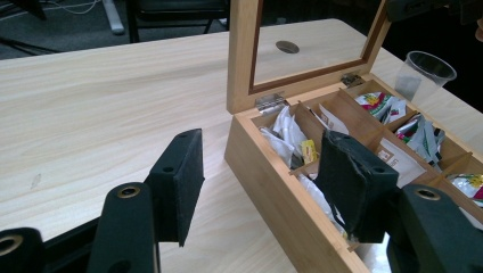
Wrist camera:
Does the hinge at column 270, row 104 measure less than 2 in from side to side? yes
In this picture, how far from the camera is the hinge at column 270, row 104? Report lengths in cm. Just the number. 26
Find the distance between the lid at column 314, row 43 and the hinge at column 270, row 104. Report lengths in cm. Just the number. 9
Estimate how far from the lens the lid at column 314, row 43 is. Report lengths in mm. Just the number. 273
